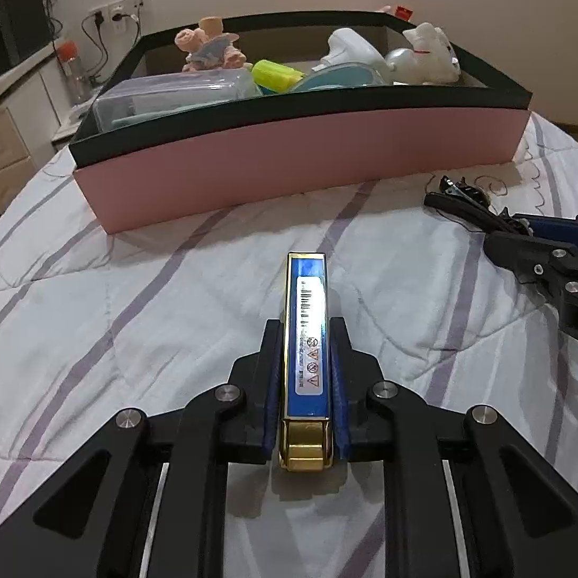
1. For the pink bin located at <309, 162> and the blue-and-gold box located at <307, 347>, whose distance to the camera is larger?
the pink bin
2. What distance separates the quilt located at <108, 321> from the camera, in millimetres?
125 mm
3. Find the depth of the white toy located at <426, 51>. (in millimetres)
206 mm
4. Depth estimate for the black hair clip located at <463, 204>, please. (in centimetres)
16.1 cm
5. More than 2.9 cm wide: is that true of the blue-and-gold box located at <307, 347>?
no
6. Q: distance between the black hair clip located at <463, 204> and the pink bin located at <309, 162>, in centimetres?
8.6 cm
